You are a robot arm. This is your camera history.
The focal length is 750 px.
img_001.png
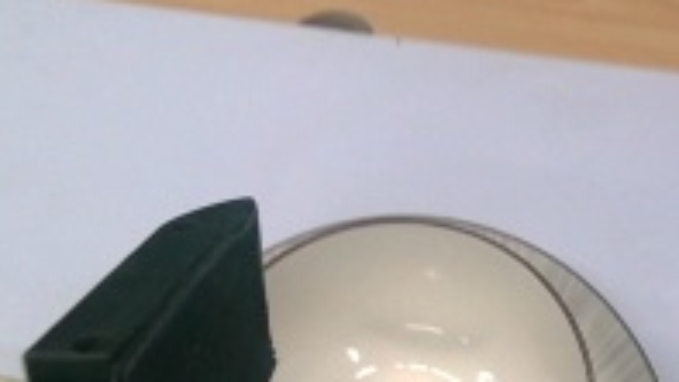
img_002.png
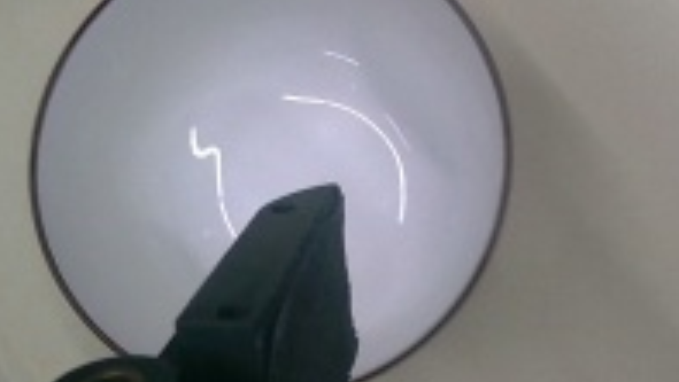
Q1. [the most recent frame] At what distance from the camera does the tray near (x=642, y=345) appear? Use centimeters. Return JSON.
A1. {"answer_cm": 21.5}

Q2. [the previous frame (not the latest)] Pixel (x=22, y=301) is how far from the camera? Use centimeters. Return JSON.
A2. {"answer_cm": 33.3}

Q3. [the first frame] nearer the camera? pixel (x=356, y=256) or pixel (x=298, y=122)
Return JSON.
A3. {"answer": "pixel (x=356, y=256)"}

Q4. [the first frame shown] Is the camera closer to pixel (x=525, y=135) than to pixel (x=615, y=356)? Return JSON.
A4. {"answer": false}

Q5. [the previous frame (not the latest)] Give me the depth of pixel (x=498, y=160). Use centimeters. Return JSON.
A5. {"answer_cm": 34.6}

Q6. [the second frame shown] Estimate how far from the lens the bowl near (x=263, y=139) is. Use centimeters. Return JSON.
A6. {"answer_cm": 23.9}

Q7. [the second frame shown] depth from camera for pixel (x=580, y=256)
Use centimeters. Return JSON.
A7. {"answer_cm": 22.4}

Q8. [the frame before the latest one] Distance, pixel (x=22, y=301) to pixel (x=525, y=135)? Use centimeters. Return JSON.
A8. {"answer_cm": 22.9}

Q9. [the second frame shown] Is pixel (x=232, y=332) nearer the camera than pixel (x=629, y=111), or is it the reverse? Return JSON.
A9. {"answer": "pixel (x=232, y=332)"}

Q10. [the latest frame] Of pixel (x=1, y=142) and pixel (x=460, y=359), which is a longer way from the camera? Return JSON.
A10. {"answer": "pixel (x=1, y=142)"}

